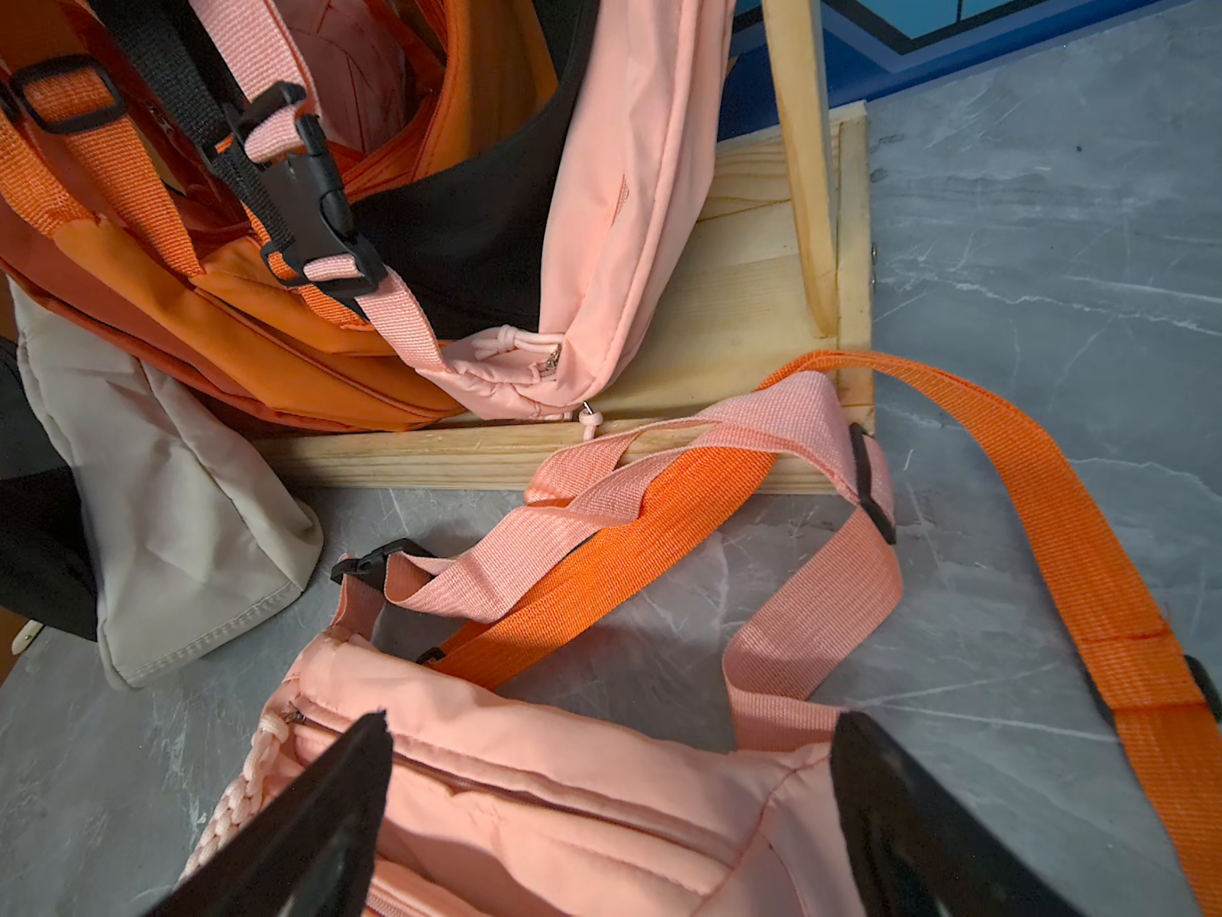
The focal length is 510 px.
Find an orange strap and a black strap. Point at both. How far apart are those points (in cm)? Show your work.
Orange strap: at (1128, 647), depth ~ 18.1 cm
Black strap: at (171, 36), depth ~ 18.9 cm
Gap in the image plane ~ 40.3 cm
Depth gap = 18.9 - 18.1 = 0.8 cm
Straight-line distance = sqrt(gap in the image plane**2 + depth gap**2) = sqrt(40.3**2 + 0.8**2) = 40.3 cm
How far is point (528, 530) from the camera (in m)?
0.29
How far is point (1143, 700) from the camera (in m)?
0.18
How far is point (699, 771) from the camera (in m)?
0.18
